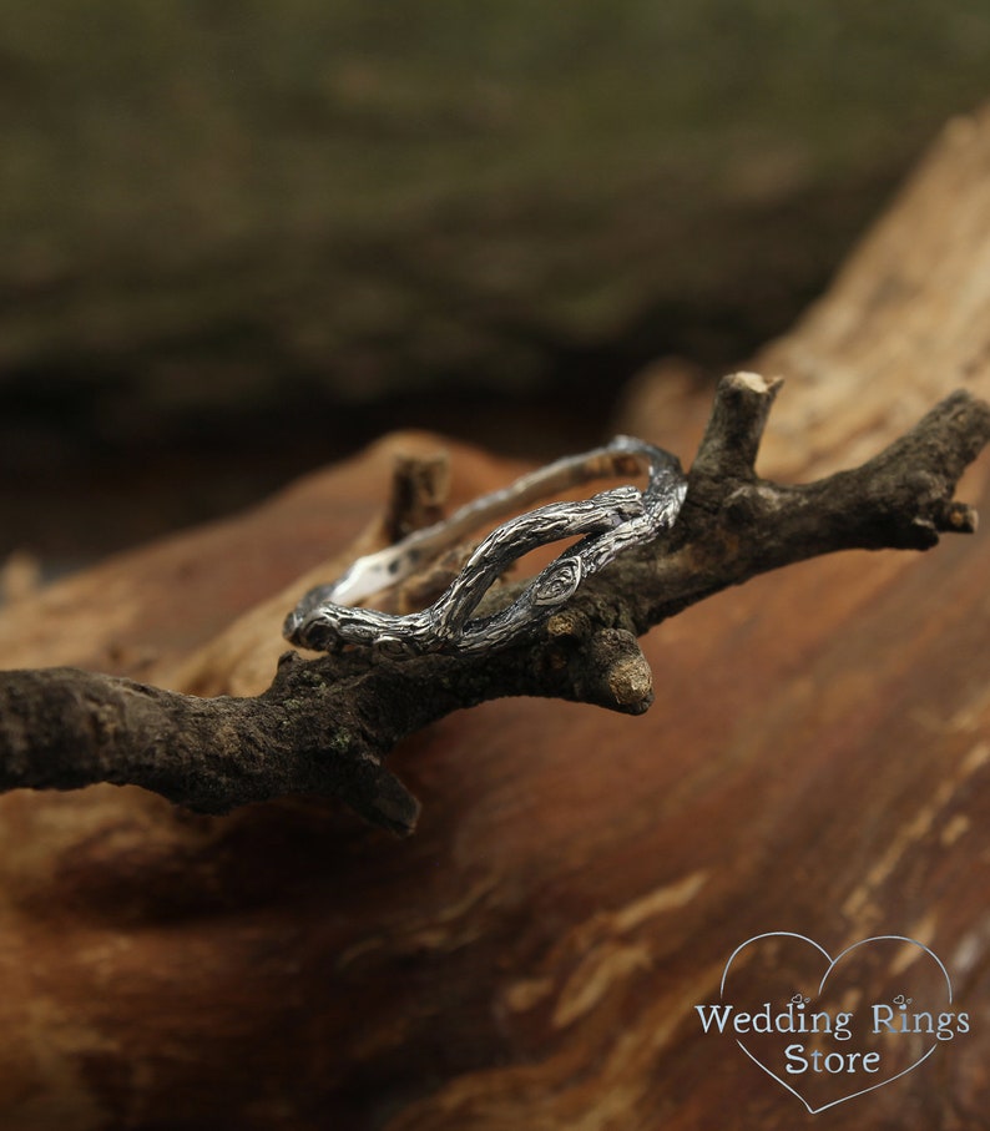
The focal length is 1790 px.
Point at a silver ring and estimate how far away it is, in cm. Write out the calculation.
Pixel: (493, 560)
Edges: (302, 646), (683, 474)
Apparent size = sqrt((683 - 302)^2 + (646 - 474)^2) = 418 px
True size: about 2.0 cm
Depth = focal length * true size / apparent size = 1790 * 2.0 / 418 = 8.6 cm
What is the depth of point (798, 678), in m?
0.106
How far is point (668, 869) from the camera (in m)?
0.099
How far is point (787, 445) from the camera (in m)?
0.122
